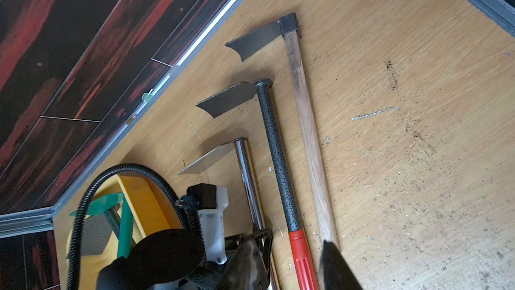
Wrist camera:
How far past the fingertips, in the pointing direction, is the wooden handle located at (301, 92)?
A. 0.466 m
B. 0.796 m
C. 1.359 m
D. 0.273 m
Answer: D
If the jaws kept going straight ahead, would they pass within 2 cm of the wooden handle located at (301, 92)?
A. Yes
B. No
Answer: B
